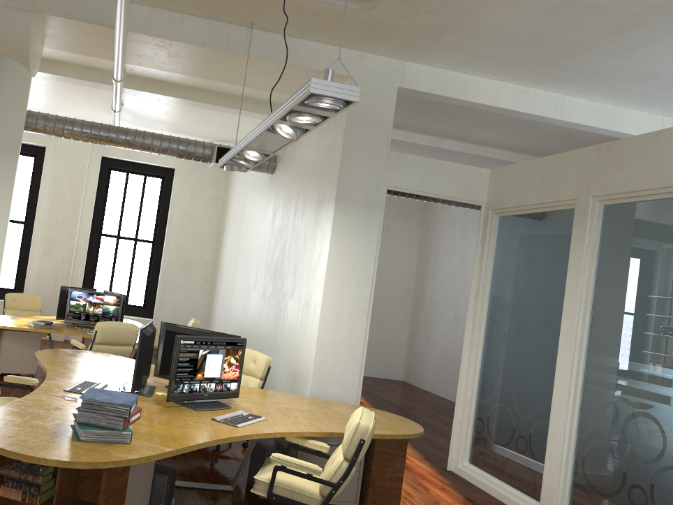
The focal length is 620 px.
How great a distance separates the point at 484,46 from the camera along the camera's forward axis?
21.7 ft

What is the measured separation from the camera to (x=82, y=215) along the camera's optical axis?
12.2 metres

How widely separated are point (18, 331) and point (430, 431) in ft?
19.7

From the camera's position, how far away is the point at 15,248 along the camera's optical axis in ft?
58.0

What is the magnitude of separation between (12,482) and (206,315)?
1000 cm

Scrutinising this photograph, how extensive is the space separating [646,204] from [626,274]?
59 centimetres

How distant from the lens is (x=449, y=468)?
287 inches

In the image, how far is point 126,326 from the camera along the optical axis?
7510mm

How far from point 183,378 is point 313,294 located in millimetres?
2625

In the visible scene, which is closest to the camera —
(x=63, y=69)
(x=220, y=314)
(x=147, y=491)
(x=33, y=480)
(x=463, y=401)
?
(x=33, y=480)

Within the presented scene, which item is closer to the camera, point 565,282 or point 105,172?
point 565,282

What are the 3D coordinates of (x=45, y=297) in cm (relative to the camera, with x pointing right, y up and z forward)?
(-585, -93, 1173)

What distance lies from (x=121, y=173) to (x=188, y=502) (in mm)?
16787

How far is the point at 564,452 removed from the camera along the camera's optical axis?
5878mm

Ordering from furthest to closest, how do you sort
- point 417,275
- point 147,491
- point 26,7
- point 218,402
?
point 417,275, point 26,7, point 218,402, point 147,491

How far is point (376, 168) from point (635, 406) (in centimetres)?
325

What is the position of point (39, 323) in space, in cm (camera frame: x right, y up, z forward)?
(-396, -96, 777)

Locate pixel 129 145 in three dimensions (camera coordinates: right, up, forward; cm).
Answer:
(-302, 158, 874)

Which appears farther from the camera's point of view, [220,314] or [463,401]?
[220,314]

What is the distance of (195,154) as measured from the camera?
907 centimetres

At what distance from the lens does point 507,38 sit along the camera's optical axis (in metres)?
6.40

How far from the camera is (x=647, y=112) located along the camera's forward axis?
8248 millimetres

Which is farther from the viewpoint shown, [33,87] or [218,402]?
[33,87]
